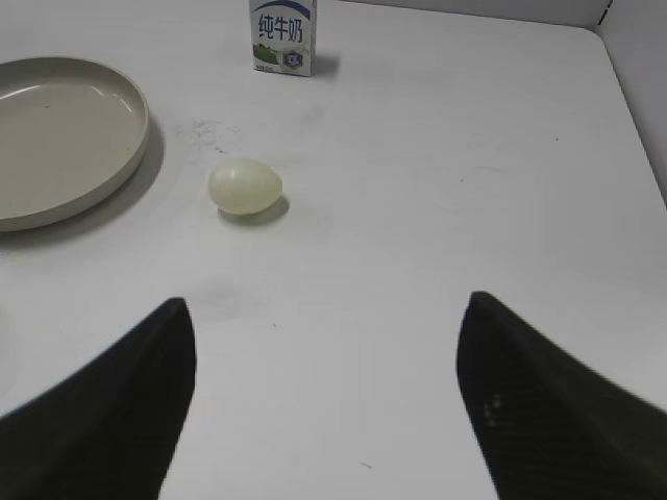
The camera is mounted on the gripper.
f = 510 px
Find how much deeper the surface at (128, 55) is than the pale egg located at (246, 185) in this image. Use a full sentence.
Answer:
Seen from the camera, the surface at (128, 55) lies further off than the pale egg located at (246, 185) by about 19.2 cm.
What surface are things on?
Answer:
A plain white tabletop
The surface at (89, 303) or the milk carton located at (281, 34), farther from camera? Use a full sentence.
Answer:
Of the surface at (89, 303) and the milk carton located at (281, 34), the more distant from the viewpoint is the milk carton located at (281, 34).
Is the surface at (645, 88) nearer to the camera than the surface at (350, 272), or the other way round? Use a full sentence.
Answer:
Between the surface at (350, 272) and the surface at (645, 88), the one more in the foreground is the surface at (350, 272).
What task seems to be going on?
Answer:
The gripper seems to be about to pick up the pale egg-shaped object, perhaps to put it on the plate.
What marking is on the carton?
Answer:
White Chinese characters on blue
